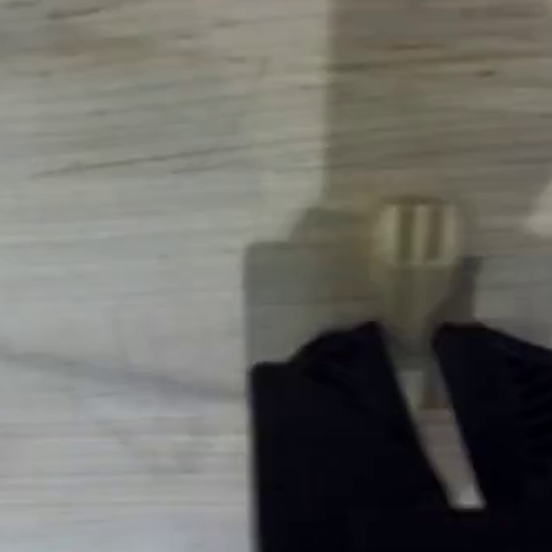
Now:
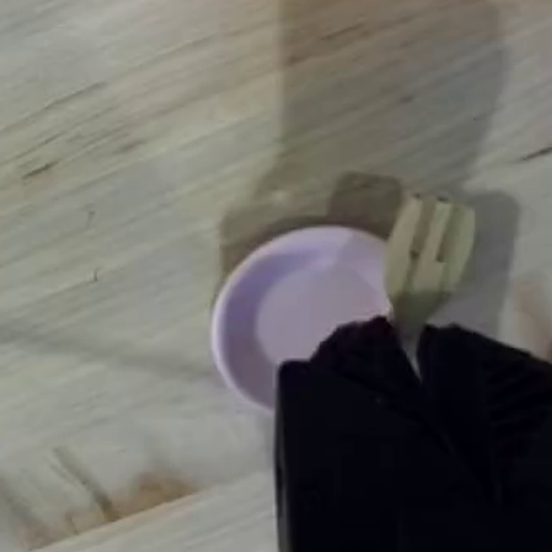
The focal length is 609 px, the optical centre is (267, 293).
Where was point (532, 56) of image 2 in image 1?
out of view
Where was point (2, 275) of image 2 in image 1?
[530, 66]
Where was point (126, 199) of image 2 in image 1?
out of view
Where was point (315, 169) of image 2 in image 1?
out of view
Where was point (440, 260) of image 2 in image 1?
moved
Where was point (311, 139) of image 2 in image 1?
out of view
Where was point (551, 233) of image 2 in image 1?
out of view
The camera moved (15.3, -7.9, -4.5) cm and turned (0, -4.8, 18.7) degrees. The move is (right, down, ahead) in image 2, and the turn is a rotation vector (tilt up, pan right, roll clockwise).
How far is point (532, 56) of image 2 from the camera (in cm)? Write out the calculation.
Same point in image 1: out of view, so can't triangulate
Depth ≈ 19.6 cm
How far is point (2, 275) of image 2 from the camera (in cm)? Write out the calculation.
Same point in image 1: (530, 66)
Lens distortion: small
With the camera's turn undone = (530, 66) rotated by (0, 4.8, -18.7) degrees = (500, -25)
Disparity in x = 500 - 2 = 498 px
Pixels from centre = 500 - 267 = 233 px
Depth = (focal length · move right - pixels from centre · move ahead) / disparity = (609 · 15.3 - 233 · (-4.5)) / 498 = (9317.7 - (-1048.5)) / 498 = 10366.2 / 498 = 20.8 cm
